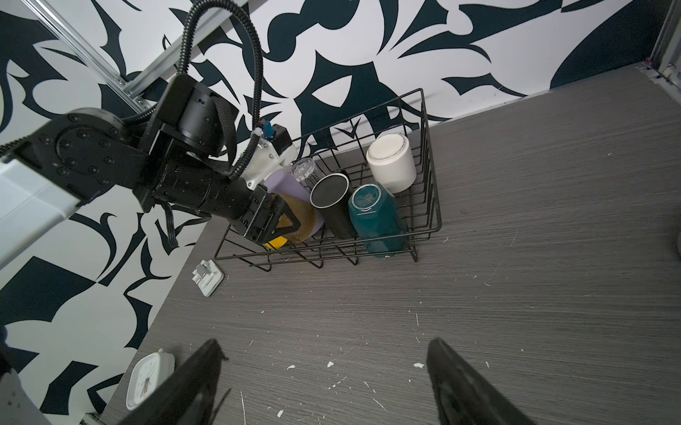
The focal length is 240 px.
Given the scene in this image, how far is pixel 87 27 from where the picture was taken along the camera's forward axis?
640mm

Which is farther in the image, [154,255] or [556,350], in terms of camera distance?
[154,255]

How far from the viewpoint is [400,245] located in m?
0.408

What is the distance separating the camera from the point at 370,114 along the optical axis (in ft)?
2.131

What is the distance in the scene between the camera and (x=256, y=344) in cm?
47.4

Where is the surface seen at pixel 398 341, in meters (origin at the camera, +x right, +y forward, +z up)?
(0.109, 0.357, -0.178)

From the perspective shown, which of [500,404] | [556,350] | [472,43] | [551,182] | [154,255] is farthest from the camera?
[154,255]

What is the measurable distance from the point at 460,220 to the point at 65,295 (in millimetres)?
919

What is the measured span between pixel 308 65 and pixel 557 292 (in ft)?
2.051

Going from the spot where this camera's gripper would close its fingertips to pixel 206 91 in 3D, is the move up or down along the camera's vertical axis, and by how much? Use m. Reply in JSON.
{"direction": "up", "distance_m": 0.173}

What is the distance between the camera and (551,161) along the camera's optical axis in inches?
15.84

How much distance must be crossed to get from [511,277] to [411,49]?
1.525 feet

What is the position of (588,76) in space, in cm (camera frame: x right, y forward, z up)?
(53.2, 48.3, 26.2)

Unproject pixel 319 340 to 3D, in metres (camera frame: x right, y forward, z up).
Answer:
(-0.010, 0.417, -0.206)

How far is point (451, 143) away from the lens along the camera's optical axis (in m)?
0.532

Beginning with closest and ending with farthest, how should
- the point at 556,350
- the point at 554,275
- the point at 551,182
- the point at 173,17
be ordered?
the point at 556,350 < the point at 554,275 < the point at 551,182 < the point at 173,17

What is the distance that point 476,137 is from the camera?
19.95 inches

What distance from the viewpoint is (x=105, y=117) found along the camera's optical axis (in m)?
0.230

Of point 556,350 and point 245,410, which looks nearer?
point 556,350

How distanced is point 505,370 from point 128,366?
836mm

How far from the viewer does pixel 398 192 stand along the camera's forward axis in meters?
0.485

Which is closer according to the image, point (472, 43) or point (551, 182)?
point (551, 182)

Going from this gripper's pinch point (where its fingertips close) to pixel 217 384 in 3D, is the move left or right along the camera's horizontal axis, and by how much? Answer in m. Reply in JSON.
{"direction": "left", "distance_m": 0.032}

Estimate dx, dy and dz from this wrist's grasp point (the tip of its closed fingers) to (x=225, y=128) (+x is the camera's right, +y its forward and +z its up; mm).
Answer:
(-109, 167, 140)

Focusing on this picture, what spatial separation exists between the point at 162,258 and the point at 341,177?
69.8cm

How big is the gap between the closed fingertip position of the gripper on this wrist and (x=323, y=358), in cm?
34.8

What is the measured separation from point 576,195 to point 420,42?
390 millimetres
